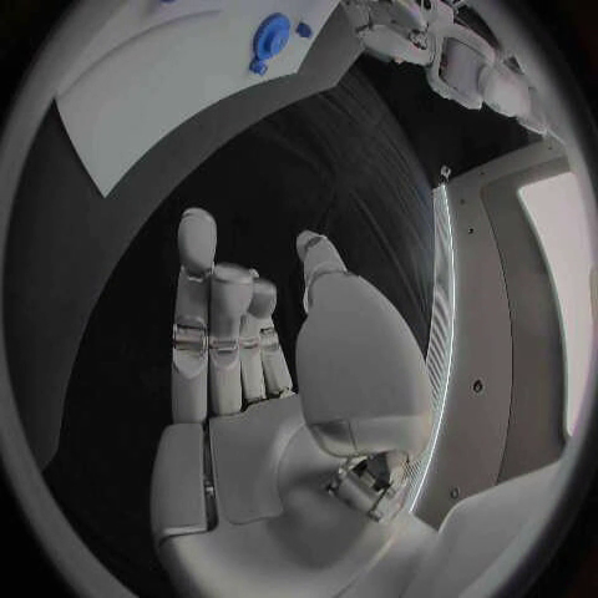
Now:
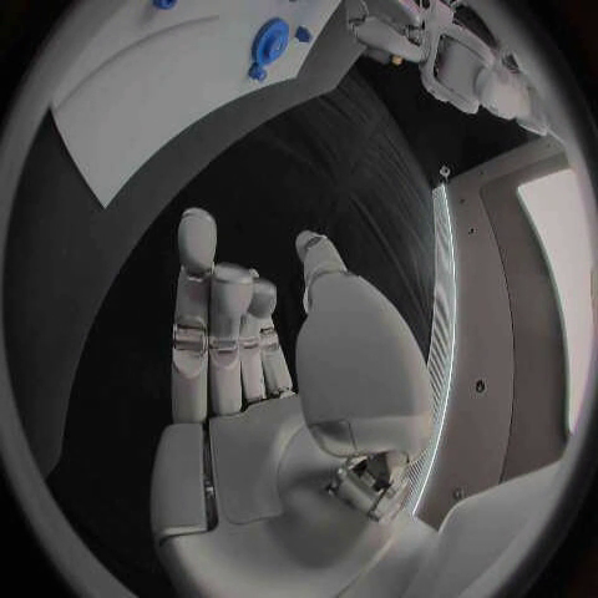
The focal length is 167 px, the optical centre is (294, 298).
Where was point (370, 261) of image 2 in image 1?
[370, 259]
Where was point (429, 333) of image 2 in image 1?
[428, 333]
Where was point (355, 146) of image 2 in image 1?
[356, 144]
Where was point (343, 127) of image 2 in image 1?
[344, 125]
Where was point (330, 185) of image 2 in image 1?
[331, 182]
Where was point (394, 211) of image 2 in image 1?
[394, 210]
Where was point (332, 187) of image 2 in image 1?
[332, 184]
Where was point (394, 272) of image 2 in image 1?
[393, 270]
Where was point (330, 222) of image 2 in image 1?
[330, 219]
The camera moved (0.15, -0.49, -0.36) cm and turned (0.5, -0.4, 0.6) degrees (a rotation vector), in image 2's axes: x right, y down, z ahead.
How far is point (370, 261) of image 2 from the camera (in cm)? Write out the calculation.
Match in image 1: (370, 259)
Lens distortion: small
With the camera's turn undone = (370, 259) rotated by (-0.5, 0.4, -0.6) degrees = (371, 260)
Parallax in x = 371 − 370 = 1 px, too small to triangulate
Estimated depth ≈ 84.5 cm
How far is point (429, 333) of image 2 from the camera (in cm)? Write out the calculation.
Match in image 1: (428, 333)
Lens distortion: too large to triangulate
Estimated depth ≈ 115.4 cm
